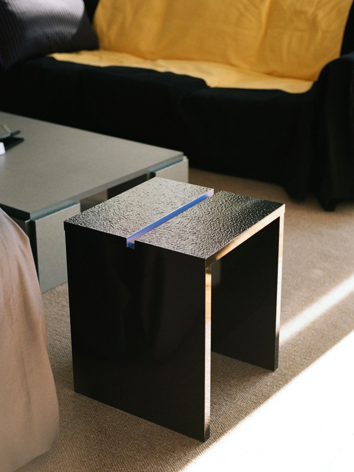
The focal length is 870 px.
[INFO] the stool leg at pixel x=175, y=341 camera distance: 1.84 m.
